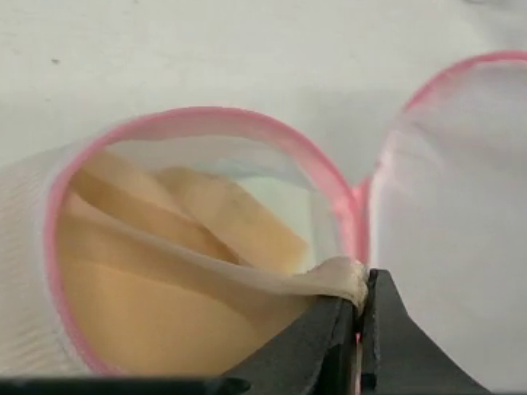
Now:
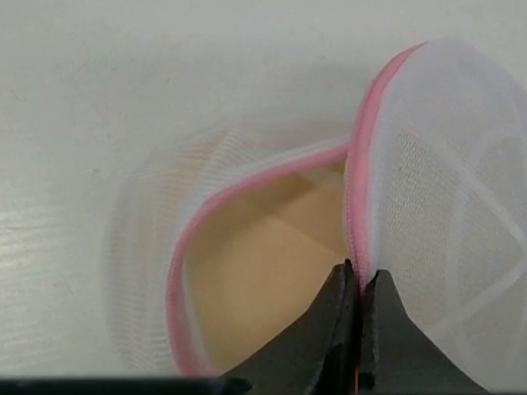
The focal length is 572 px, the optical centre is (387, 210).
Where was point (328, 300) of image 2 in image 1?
on the gripper
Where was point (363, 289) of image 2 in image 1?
on the gripper
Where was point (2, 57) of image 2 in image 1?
out of view
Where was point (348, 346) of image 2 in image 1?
on the gripper
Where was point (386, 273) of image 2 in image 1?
on the gripper
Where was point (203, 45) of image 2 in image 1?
out of view
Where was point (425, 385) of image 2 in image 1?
on the gripper
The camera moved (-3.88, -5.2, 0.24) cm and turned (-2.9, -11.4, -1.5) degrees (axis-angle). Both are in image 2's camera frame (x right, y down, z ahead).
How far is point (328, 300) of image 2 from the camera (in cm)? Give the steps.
In image 1: it moves with the camera, so can't triangulate
Estimated depth ~ 11.6 cm
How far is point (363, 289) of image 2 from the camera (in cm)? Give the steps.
In image 1: it moves with the camera, so can't triangulate
Estimated depth ~ 13.1 cm
